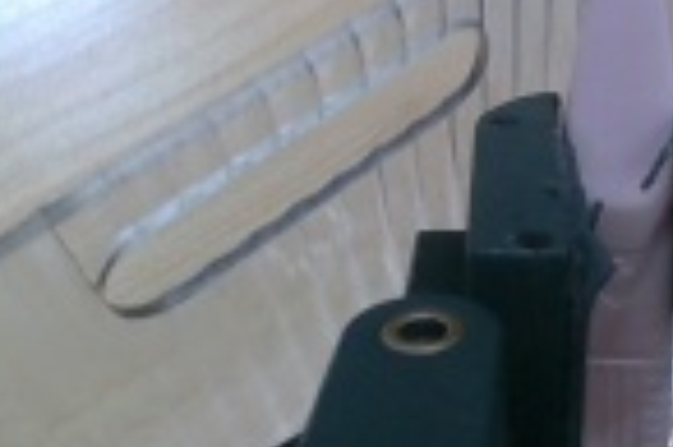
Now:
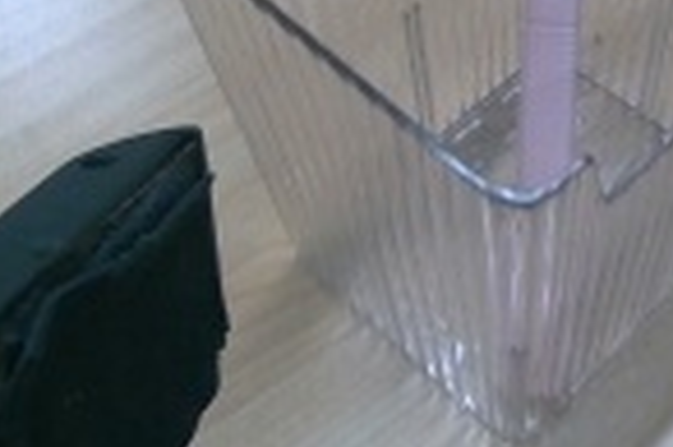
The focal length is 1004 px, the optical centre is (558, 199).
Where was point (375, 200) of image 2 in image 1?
out of view
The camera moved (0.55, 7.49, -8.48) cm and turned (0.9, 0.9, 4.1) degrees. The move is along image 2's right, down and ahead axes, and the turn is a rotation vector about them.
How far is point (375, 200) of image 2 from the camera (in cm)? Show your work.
Same point in image 1: out of view, so can't triangulate
Depth: about 18.1 cm
